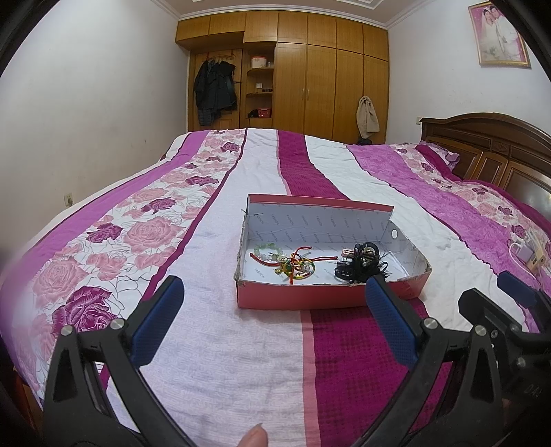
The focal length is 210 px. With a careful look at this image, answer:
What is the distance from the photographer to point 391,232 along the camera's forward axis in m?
0.35

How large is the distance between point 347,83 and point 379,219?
2628 mm

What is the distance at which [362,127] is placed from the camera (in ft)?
7.76

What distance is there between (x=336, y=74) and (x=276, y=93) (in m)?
0.83

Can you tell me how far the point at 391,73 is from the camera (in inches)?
78.82

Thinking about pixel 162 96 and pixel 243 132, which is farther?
pixel 162 96

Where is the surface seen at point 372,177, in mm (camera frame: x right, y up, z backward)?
(461, 189, -871)

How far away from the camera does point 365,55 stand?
6.452ft

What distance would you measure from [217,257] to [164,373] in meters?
0.20

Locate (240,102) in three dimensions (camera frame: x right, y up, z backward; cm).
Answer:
(-45.3, 172.7, -277.3)

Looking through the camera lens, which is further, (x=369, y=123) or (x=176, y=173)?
(x=369, y=123)

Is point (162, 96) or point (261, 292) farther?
point (162, 96)

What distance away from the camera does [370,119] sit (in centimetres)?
229.9

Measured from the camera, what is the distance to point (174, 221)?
40.0 centimetres

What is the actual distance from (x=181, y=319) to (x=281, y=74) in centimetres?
274.2

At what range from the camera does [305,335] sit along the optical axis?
0.661ft

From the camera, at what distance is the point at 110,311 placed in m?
0.19
